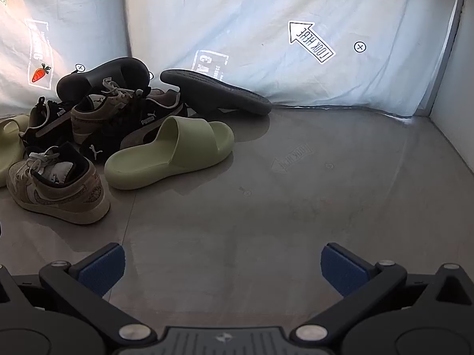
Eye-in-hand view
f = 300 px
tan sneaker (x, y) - (59, 184)
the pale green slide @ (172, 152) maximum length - 0.253 meters
